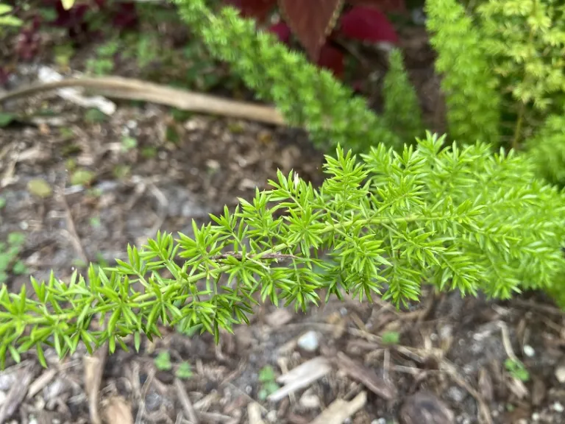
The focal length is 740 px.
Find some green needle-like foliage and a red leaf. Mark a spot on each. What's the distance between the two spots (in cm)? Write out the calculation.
Green needle-like foliage: pixel (401, 100), depth ≈ 88.4 cm
Red leaf: pixel (367, 26), depth ≈ 92.6 cm
Difference in the image plane ≈ 10.6 cm
Depth difference = 92.6 - 88.4 = 4.2 cm
Straight-line distance = √(difference in the image plane² + depth difference²) = √(10.6² + 4.2²) = 11.4 cm
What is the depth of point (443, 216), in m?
0.61
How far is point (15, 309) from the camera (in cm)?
54.3
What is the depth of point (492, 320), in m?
0.84
